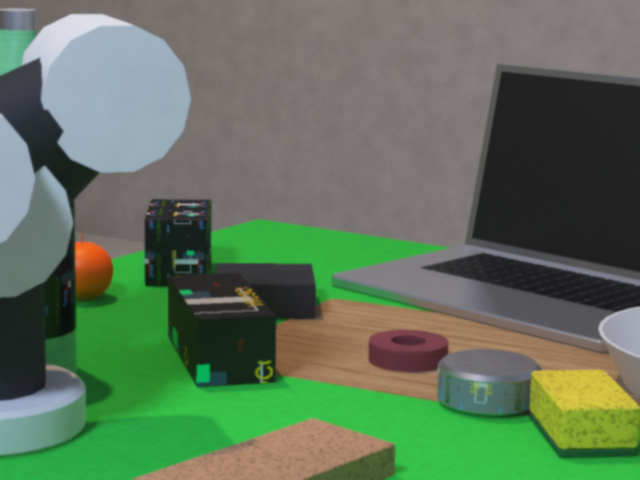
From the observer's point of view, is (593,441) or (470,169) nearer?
(593,441)

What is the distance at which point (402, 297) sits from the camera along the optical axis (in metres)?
1.561

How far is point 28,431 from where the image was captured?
110.5 cm

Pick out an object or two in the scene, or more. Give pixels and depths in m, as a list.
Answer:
- laptop (539,214): 1.728 m

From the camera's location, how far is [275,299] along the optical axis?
1492 mm

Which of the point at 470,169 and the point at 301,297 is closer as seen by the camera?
the point at 301,297

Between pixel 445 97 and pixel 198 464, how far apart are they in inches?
132.53

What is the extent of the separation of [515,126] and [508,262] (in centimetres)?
16.8

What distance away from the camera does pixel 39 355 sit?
1143mm

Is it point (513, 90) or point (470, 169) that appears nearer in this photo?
point (513, 90)

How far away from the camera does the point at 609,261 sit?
166.1cm

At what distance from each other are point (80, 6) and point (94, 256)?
138.22 inches

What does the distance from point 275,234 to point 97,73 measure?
82.8 cm

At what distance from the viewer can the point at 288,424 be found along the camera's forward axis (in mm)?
1189

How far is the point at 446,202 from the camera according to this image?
437.9 cm

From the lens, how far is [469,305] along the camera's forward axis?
151.4cm

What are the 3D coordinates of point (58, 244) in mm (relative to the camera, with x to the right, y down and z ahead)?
(-189, 3, 1094)

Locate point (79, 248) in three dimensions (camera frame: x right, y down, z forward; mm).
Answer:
(-244, 9, 1534)
